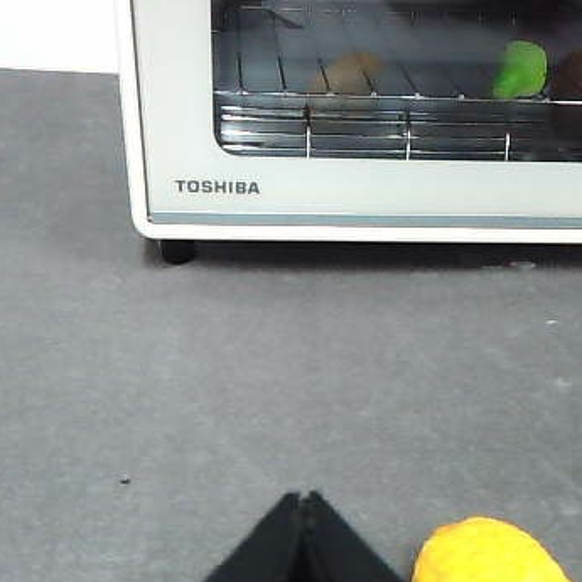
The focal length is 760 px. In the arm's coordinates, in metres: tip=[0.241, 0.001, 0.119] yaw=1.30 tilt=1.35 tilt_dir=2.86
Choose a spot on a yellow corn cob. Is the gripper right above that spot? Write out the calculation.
Yellow corn cob: pixel (481, 572)
Spot straight below the gripper: below the picture
Offset right in the picture ≈ 0.053 m
Offset up in the picture ≈ 0.062 m
Picture right, in the arm's axes = (cos(yaw), sin(yaw)) = (cos(1.30), sin(1.30)) = (0.267, 0.964)
Picture up, in the arm's axes = (-sin(yaw), cos(yaw)) = (-0.964, 0.267)
Move = offset right × picture right + offset up × picture up = 0.053 × (0.267, 0.964) + 0.062 × (-0.964, 0.267) = (-0.046, 0.068) m
Goal = tip + move = (0.241, 0.001) + (-0.046, 0.068) = (0.195, 0.069) m
Distance to move = √((-0.046)² + 0.068²) = 0.082 m
Lined up (within 0.02 m)? 0.082 ≥ 0.02, so no
